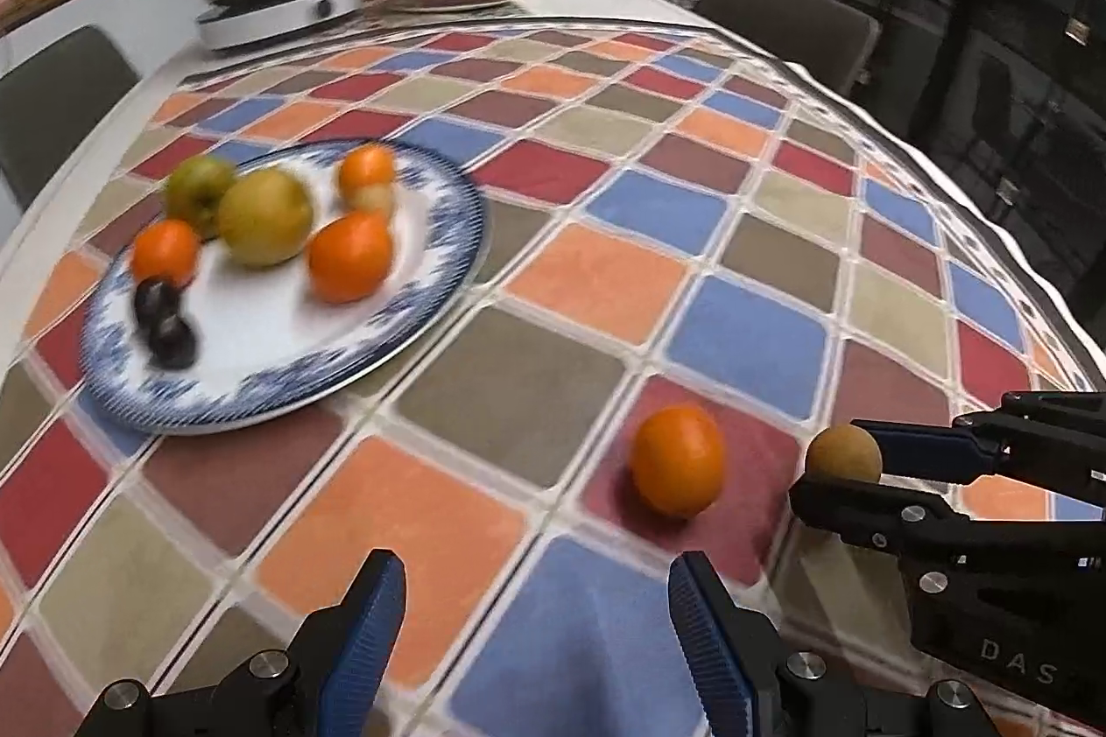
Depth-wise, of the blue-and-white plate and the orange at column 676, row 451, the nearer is the orange.
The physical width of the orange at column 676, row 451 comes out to 3.0 centimeters.
